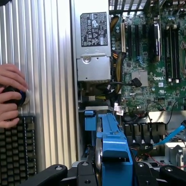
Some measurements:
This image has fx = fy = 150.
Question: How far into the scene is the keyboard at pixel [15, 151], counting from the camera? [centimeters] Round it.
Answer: About 44 centimeters.

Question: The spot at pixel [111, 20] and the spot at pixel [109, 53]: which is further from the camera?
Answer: The spot at pixel [111, 20].

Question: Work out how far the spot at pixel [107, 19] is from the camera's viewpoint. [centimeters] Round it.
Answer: About 29 centimeters.

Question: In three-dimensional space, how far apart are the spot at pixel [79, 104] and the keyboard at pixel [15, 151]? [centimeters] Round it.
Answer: About 27 centimeters.

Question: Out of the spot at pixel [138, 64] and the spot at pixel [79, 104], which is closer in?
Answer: The spot at pixel [79, 104].

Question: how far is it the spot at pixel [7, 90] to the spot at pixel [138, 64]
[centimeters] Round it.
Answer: About 37 centimeters.

